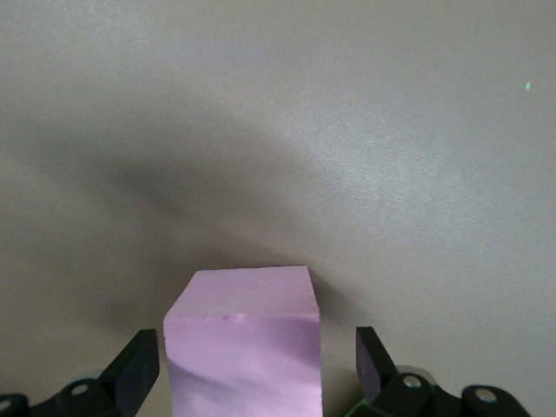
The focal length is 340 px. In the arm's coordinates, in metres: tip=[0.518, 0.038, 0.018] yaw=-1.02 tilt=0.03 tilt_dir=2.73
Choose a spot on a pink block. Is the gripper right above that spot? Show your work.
Pink block: at (242, 347)
Going straight down, the gripper lands at: (257, 332)
Error right in the picture ≈ -0.003 m
Error up in the picture ≈ 0.012 m (measured parallel to the ground, though from here the point appears below the landing spot)
Picture right, in the arm's axes = (cos(yaw), sin(yaw)) = (cos(-1.02), sin(-1.02)) = (0.523, -0.852)
Picture up, in the arm's axes = (-sin(yaw), cos(yaw)) = (0.852, 0.523)
Move = error right × picture right + error up × picture up = -0.003 × (0.523, -0.852) + 0.012 × (0.852, 0.523) = (0.009, 0.009) m
Target = tip + move = (0.518, 0.038) + (0.009, 0.009) = (0.527, 0.047) m
Length of the move = √(0.009² + 0.009²) = 0.013 m
Lined up (within 0.02 m)? 0.013 < 0.02, so yes
